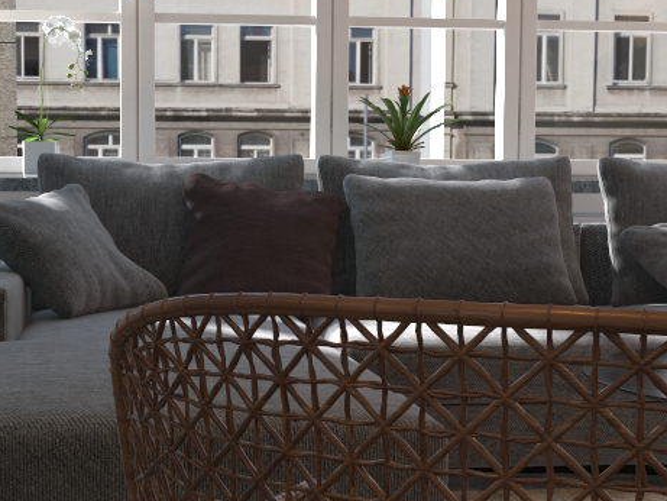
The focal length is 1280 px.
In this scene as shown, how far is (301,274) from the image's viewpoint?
368cm

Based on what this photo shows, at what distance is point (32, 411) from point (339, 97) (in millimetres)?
2697

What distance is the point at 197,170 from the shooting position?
3.93 m

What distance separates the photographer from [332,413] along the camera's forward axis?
6.97 feet

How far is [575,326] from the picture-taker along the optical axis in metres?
0.81

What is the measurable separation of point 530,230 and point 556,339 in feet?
2.35

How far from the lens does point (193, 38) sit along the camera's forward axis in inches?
2339

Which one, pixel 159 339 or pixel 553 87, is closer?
pixel 159 339

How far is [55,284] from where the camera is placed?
3320mm

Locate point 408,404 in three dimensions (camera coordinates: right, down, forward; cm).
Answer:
(5, 10, 87)

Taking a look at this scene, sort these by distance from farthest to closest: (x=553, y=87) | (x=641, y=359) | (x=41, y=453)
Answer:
(x=553, y=87)
(x=41, y=453)
(x=641, y=359)

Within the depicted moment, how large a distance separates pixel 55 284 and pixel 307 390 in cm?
128

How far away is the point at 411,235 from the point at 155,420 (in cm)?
281

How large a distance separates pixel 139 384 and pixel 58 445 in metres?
1.04

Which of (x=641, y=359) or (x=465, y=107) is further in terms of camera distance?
(x=465, y=107)

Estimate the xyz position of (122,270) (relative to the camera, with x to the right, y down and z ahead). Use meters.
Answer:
(-0.59, 0.05, 3.55)

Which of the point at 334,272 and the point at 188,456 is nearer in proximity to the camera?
the point at 188,456

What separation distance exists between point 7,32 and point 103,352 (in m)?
59.4

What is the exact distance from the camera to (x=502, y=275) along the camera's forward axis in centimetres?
379

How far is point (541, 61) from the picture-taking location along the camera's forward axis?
5395 centimetres

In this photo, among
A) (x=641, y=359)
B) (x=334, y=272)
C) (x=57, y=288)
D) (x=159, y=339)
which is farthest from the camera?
(x=334, y=272)

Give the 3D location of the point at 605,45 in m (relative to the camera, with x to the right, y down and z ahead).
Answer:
(11.03, -8.32, 53.17)

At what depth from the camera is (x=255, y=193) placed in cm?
381
